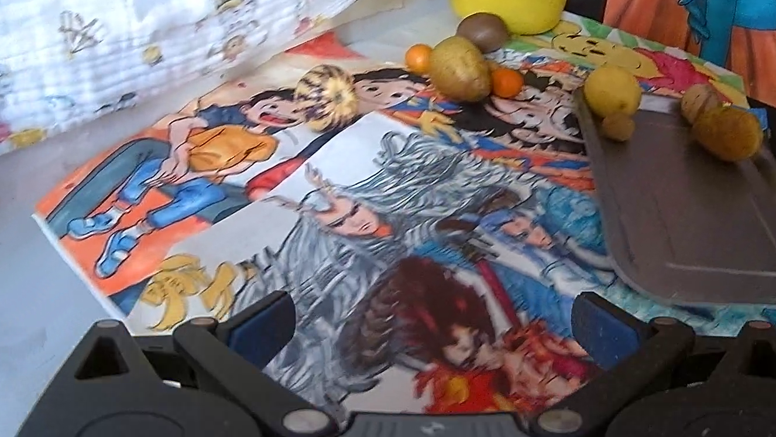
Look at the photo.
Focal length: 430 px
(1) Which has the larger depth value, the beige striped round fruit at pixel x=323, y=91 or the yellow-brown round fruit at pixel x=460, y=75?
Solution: yellow-brown round fruit
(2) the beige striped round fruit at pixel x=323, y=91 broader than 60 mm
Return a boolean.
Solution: False
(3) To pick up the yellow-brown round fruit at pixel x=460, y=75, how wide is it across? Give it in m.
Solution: 0.052
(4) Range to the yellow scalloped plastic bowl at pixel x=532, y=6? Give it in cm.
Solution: 53.9
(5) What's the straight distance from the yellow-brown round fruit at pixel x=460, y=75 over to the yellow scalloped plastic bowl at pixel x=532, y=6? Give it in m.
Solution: 0.245
